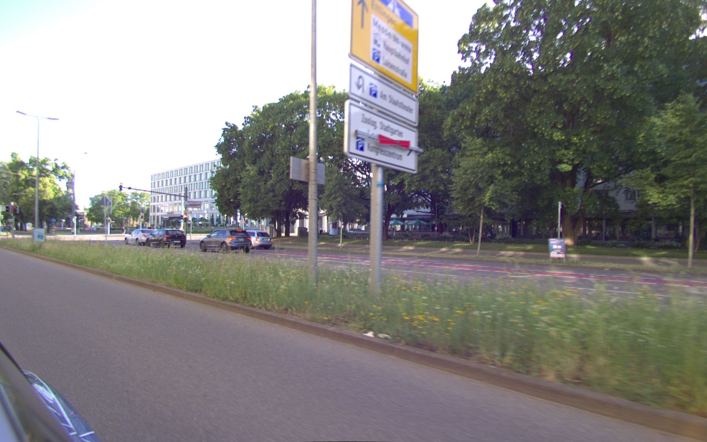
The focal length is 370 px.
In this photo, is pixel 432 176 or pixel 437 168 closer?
pixel 437 168

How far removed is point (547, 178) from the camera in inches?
802

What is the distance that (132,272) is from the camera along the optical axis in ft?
33.7

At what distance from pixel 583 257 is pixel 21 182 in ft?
321

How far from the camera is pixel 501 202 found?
68.6 ft

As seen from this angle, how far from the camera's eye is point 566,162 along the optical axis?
2259cm

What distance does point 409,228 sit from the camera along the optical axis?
72.5 metres

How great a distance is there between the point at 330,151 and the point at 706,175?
21.4 m

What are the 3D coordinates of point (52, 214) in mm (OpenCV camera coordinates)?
(-60388, -1082, 75043)

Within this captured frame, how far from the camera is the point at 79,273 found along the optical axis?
11.7 meters

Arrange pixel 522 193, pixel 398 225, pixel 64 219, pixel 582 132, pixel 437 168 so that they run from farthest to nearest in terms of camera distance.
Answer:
pixel 64 219, pixel 398 225, pixel 437 168, pixel 522 193, pixel 582 132

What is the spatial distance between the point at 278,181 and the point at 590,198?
2391 centimetres

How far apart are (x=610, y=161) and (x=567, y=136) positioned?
8.08 feet

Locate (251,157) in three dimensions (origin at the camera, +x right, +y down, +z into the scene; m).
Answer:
(-9.72, -6.13, 37.11)

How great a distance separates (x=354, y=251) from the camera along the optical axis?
2838 centimetres

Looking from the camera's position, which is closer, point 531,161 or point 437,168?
point 531,161

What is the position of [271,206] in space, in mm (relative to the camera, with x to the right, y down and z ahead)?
(-6976, -1170, 33291)

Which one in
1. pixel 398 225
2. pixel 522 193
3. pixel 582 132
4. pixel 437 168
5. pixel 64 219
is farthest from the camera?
pixel 64 219

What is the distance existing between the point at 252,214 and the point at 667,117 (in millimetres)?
29061

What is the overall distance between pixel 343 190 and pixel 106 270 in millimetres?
17713

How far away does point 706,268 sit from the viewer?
15506mm

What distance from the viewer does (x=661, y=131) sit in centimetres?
1744
